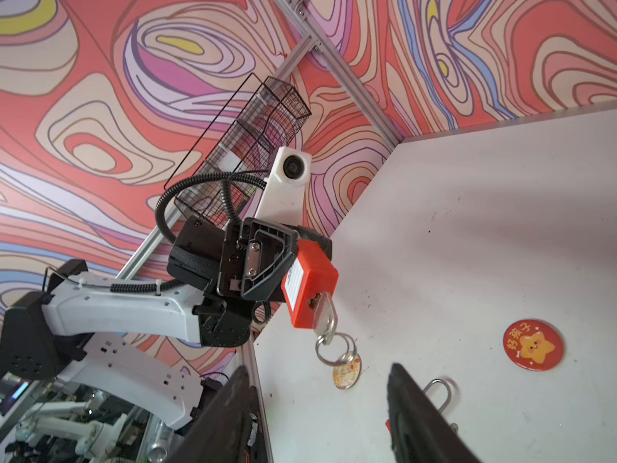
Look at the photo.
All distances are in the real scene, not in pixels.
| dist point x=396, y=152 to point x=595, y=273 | 56.5 centimetres |
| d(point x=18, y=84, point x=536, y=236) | 97.3 centimetres |
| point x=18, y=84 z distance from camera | 55.4 centimetres |
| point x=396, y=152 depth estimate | 76.0 centimetres |
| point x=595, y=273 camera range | 26.0 centimetres |
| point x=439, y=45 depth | 50.3 centimetres |
